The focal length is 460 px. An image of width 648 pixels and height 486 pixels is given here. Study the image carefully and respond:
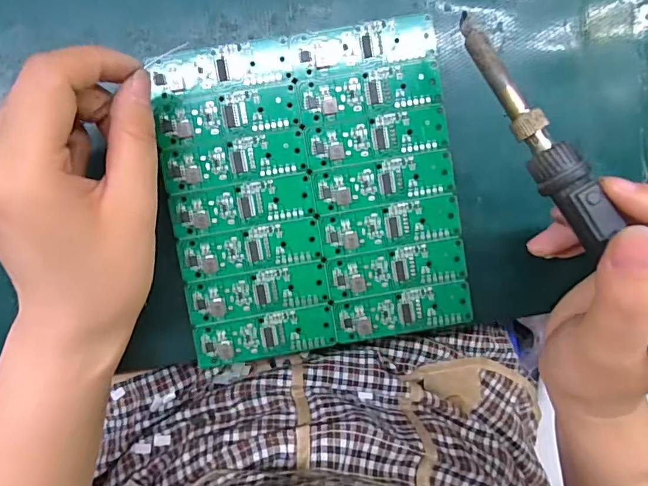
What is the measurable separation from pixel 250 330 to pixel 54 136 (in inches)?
4.81

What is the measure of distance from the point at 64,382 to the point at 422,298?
6.50 inches

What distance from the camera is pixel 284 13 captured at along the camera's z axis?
0.221 metres

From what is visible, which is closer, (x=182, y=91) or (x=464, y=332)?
(x=182, y=91)

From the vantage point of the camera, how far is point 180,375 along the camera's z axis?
34.6 cm

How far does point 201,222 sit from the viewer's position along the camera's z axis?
217mm

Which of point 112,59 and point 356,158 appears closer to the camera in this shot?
point 112,59

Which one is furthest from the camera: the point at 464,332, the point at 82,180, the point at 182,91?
the point at 464,332

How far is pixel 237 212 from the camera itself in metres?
0.219

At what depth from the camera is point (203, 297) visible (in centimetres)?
22.2

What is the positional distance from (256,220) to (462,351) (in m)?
0.231

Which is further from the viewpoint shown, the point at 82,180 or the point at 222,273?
the point at 222,273

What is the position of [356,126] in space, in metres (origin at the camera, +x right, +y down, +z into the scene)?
(0.015, -0.056, 0.218)

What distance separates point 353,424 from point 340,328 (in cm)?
9.8

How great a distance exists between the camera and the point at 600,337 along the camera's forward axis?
0.571 ft

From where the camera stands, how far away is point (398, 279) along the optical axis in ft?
0.746

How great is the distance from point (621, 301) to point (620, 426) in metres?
0.094

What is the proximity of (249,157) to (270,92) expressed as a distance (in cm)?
3.2

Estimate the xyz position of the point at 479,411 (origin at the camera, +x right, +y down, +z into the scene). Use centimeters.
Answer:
(12.2, 13.3, 36.9)

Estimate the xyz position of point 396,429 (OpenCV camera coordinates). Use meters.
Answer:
(0.049, 0.126, 0.316)

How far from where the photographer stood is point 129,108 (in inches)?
6.85

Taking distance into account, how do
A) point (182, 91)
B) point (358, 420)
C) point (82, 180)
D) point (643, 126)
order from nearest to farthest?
point (82, 180) → point (182, 91) → point (643, 126) → point (358, 420)

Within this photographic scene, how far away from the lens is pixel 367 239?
0.225 metres
